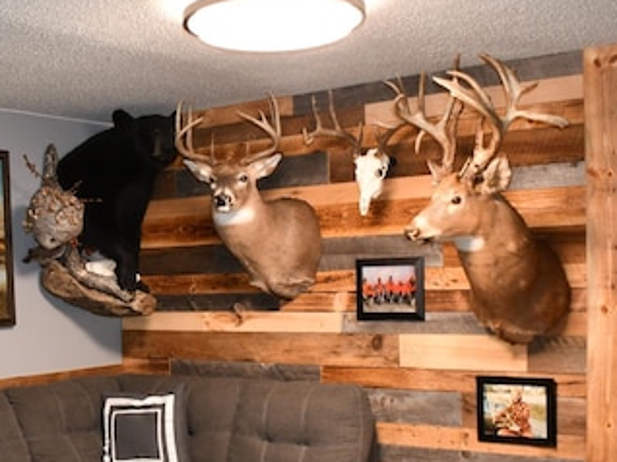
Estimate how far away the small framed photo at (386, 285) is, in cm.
448.8
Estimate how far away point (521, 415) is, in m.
4.113
